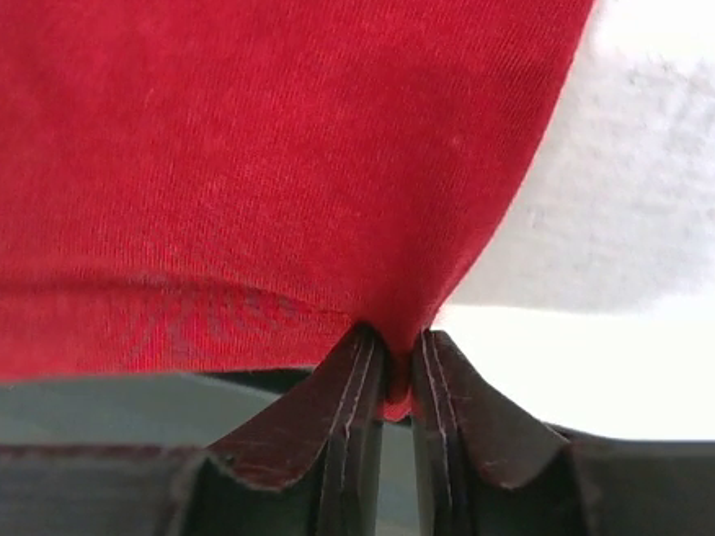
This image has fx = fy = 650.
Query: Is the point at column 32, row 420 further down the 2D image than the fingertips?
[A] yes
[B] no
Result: A
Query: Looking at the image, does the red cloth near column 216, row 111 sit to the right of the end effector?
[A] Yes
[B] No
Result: B
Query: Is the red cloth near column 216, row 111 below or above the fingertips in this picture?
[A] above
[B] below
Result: A
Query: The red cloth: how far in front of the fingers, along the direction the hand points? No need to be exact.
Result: 18 mm
